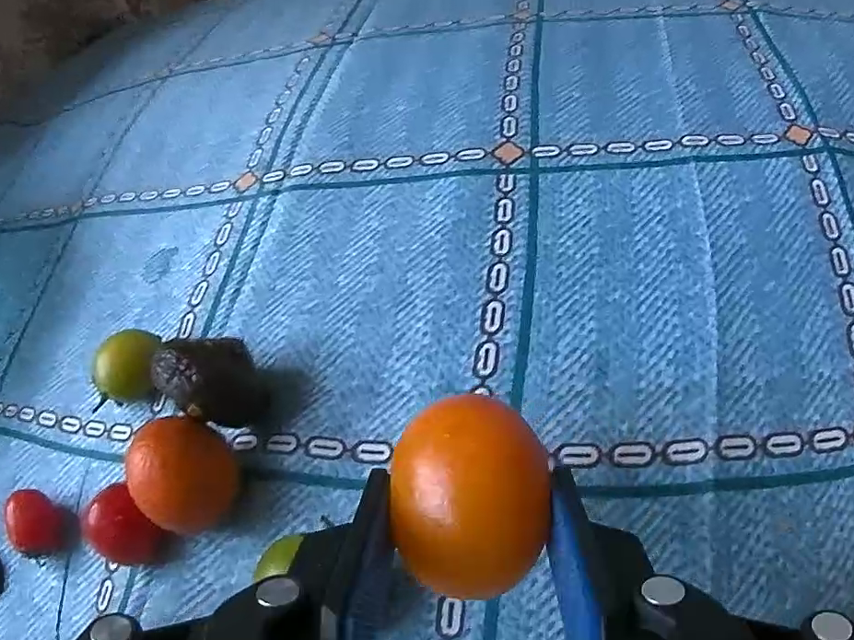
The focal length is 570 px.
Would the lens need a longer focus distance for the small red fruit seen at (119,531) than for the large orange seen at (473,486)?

Yes

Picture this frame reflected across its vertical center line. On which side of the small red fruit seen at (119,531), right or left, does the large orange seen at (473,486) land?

Left

